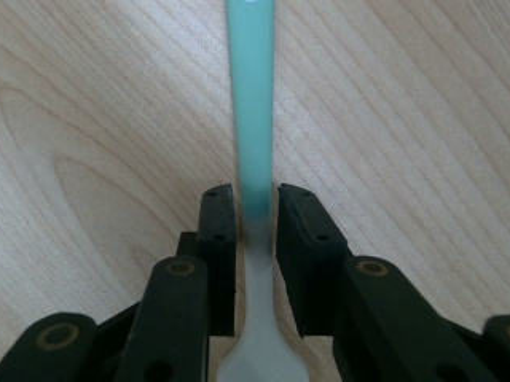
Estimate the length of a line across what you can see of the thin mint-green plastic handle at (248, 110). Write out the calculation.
Actual size: about 1.1 cm
Opposite edges: (235, 110), (271, 110)
Size in pixels = 271 - 235 = 36 px
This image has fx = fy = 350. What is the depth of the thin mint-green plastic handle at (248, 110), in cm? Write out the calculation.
Distance = focal length * actual size / size in pixels = 350 * 1.1 / 36 = 10.7 cm
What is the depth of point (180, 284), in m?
0.066
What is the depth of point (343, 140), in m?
0.112
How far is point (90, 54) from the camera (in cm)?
10.9
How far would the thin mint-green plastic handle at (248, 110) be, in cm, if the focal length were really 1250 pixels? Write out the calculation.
Distance = focal length * actual size / size in pixels = 1250 * 1.1 / 36 = 38.2 cm
